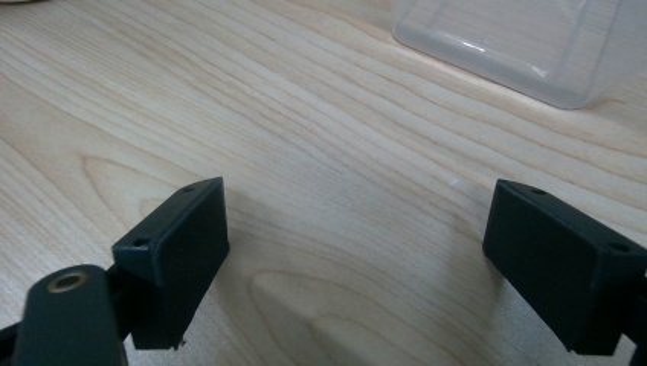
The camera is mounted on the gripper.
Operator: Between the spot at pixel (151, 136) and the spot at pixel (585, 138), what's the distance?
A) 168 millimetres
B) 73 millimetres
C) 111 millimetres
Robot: A)
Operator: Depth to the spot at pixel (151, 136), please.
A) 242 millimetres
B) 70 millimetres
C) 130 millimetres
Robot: C)
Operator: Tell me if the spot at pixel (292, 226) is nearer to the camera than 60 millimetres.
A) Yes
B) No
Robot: B)
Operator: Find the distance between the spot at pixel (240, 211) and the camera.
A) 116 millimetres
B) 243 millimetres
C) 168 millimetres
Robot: A)
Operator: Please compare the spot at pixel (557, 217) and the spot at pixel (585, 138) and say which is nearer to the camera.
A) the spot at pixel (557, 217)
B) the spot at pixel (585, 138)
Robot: A)
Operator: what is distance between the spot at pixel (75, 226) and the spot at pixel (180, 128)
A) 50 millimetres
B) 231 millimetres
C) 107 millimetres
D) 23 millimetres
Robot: A)
